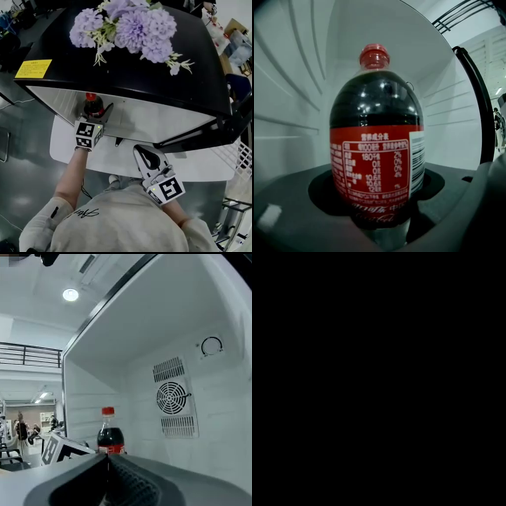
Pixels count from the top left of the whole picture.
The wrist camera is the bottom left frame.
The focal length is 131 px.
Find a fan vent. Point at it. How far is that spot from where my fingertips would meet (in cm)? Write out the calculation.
Where the fingertips would meet: pixel (101, 452), depth ~ 10.7 cm
Fan vent: pixel (172, 399), depth ~ 31.9 cm
Forward = object depth - fingertip depth = 31.9 - 10.7 = 21.2 cm
Right of the fingertips ~ 16.7 cm
Down from the fingertips ~ -3.0 cm
Distance = sqrt(forward**2 + right**2 + down**2) = sqrt(21.2**2 + 16.7**2 + (-3.0)**2) = 27.2 cm
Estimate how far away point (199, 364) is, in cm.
26.4
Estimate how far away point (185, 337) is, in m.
0.286
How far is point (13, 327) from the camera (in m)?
3.441
